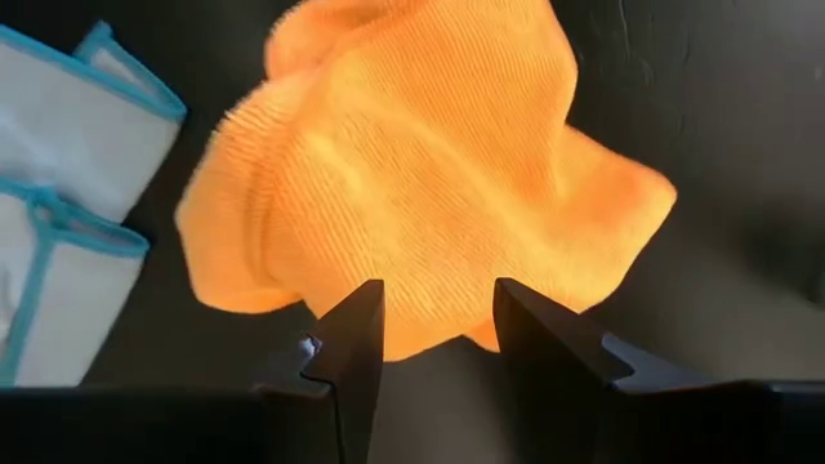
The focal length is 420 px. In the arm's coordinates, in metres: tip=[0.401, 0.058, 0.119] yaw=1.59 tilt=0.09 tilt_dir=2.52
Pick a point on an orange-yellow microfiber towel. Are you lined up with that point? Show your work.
Orange-yellow microfiber towel: at (413, 168)
Going straight down, the gripper lands at: (429, 241)
Error right in the image ≈ -0.005 m
Error up in the image ≈ 0.026 m
Image right, in the arm's axes = (cos(yaw), sin(yaw)) = (cos(1.59), sin(1.59)) = (-0.019, 1.000)
Image up, in the arm's axes = (-sin(yaw), cos(yaw)) = (-1.000, -0.019)
Move = error right × image right + error up × image up = -0.005 × (-0.019, 1.000) + 0.026 × (-1.000, -0.019) = (-0.026, -0.005) m
New position = tip + move = (0.401, 0.058) + (-0.026, -0.005) = (0.375, 0.053) m
Length of the move = √((-0.026)² + (-0.005)²) = 0.026 m
Lined up (within 0.02 m)? 0.026 ≥ 0.02, so no
